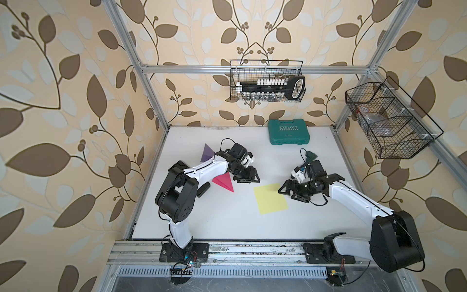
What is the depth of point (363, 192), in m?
0.968
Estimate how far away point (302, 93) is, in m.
0.877
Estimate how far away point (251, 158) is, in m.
0.858
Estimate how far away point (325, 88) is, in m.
1.042
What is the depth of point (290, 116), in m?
1.200
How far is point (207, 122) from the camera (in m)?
1.242
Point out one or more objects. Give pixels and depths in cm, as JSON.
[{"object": "green tool case", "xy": [288, 131], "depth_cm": 113.8}, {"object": "black socket holder tool", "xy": [291, 87], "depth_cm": 85.5}, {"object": "plastic bag in basket", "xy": [378, 124], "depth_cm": 71.1}]
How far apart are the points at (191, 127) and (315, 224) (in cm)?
94.4
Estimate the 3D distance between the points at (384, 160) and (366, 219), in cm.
54.6
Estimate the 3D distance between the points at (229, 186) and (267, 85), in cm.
54.1
